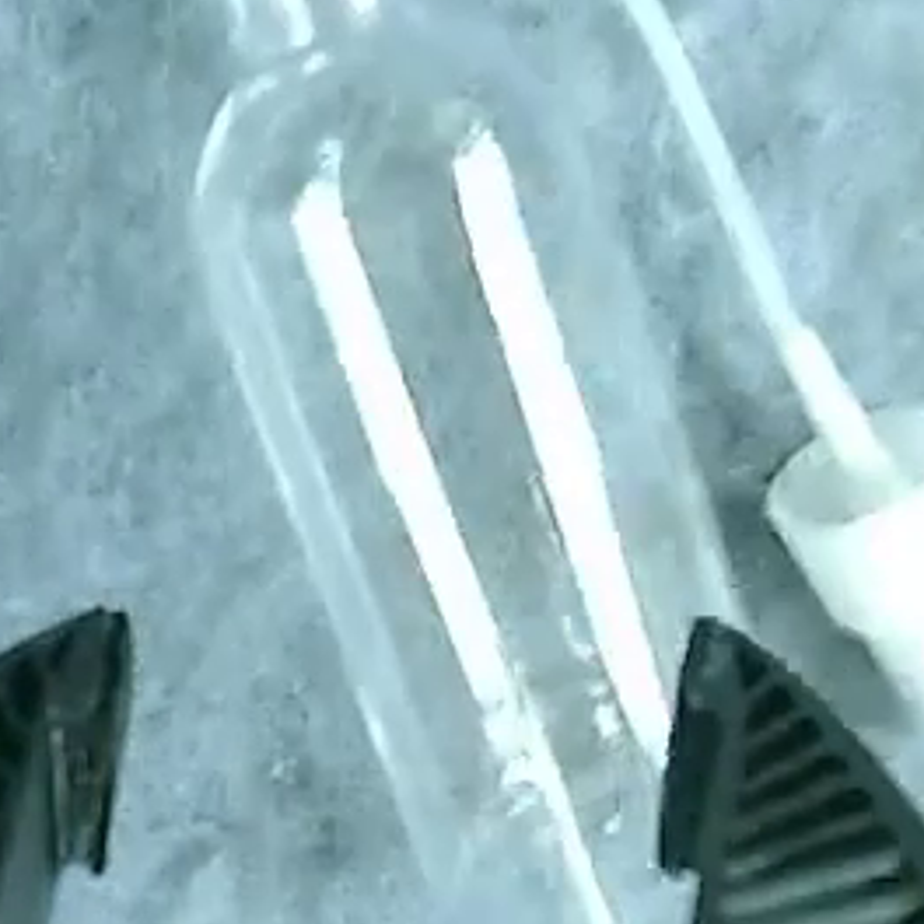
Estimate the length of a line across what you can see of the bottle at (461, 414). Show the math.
Actual size ≈ 4.7 cm
Edges: (279, 483), (653, 344)
Size in the image = √((653 - 279)² + (483 - 344)²) = 399 px
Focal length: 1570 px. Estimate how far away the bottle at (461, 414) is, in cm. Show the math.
Distance from the camera = focal length × actual size / size in the image = 1570 × 4.7 / 399 = 18.5 cm
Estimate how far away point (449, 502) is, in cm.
18.7
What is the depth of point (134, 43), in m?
0.175
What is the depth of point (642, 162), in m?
0.182
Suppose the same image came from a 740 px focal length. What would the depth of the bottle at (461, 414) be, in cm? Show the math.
Distance from the camera = focal length × actual size / size in the image = 740 × 4.7 / 399 = 8.7 cm
